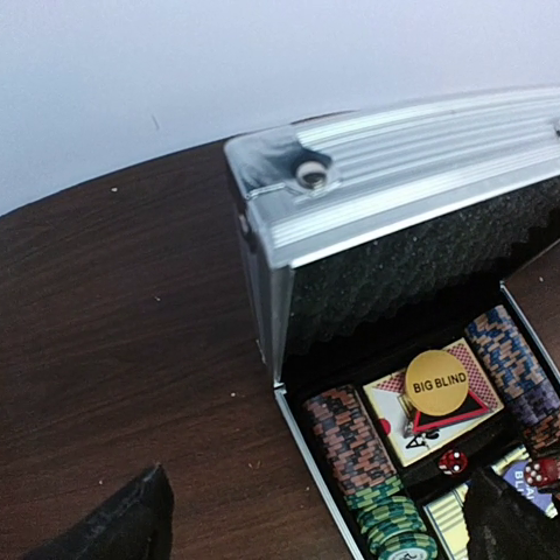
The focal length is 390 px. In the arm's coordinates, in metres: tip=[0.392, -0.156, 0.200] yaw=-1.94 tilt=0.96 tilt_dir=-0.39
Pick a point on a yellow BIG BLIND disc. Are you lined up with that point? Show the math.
Yellow BIG BLIND disc: at (435, 376)
Where the gripper would land if lowered vertically: (309, 500)
Offset right in the image: about 0.087 m
Offset up in the image: about 0.082 m
Image right, in the arm's axes = (cos(yaw), sin(yaw)) = (cos(-1.94), sin(-1.94)) = (-0.361, -0.933)
Image up, in the arm's axes = (-sin(yaw), cos(yaw)) = (0.933, -0.361)
Move = offset right * image right + offset up * image up = 0.087 * (-0.361, -0.933) + 0.082 * (0.933, -0.361) = (0.045, -0.111) m
Goal = tip + move = (0.392, -0.156) + (0.045, -0.111) = (0.437, -0.267) m
Distance to move = sqrt(0.045^2 + (-0.111)^2) = 0.120 m
Lined up (within 0.02 m)? 0.120 >= 0.02, so no
